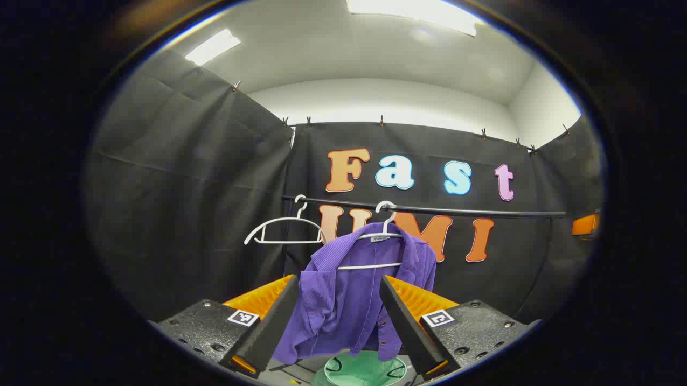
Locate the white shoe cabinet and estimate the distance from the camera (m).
This photo doesn't show any white shoe cabinet.
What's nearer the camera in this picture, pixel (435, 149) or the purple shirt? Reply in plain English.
It looks like the purple shirt is nearer.
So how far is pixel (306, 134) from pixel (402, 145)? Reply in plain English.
Estimated: 0.730 m.
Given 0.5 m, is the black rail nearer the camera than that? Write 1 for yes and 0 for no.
1
